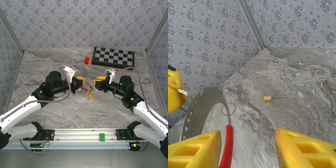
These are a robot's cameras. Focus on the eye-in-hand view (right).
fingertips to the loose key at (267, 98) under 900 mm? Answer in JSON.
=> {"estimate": true}
